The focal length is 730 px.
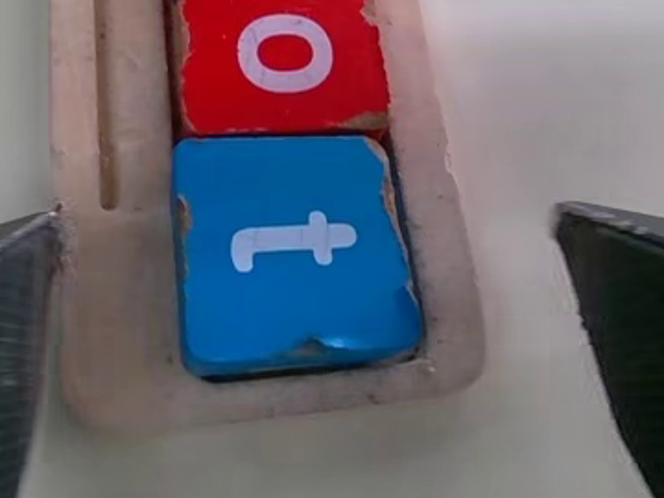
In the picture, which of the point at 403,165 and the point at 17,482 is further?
the point at 403,165

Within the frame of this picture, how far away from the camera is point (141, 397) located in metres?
0.101

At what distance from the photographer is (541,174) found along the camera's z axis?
0.414 ft

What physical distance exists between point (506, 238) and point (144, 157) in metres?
0.059

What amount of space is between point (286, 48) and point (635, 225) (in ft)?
0.176

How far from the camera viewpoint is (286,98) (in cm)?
10.6

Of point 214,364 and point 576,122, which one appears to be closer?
point 214,364

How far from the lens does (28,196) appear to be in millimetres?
112

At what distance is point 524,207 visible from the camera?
124 millimetres

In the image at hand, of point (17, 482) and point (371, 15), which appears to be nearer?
point (17, 482)

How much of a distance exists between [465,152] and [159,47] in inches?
2.16

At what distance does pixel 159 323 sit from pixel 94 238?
0.054ft

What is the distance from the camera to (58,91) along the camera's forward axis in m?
0.113

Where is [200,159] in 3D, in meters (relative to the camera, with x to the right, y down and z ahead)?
(-0.019, -0.013, 0.101)

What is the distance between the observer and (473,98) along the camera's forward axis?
0.130 metres

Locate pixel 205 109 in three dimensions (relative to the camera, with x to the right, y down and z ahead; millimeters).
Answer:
(-18, -20, 104)

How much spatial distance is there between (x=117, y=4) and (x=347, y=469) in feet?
0.276

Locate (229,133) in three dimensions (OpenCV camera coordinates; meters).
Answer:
(-0.015, -0.017, 0.103)

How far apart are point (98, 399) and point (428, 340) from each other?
0.158ft

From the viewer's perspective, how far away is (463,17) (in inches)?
5.32

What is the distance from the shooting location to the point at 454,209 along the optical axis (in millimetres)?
116
